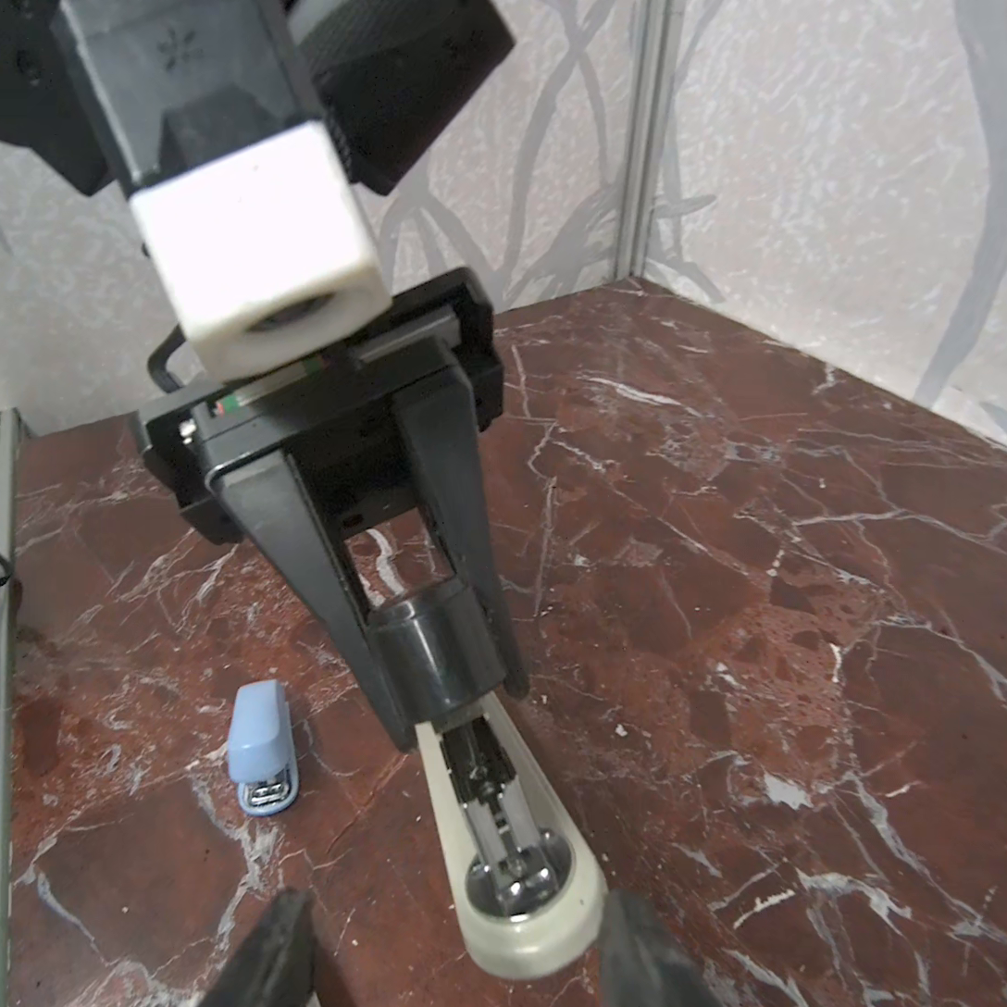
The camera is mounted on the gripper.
The blue small stapler less wide than 61 mm?
(A) Yes
(B) No
=> A
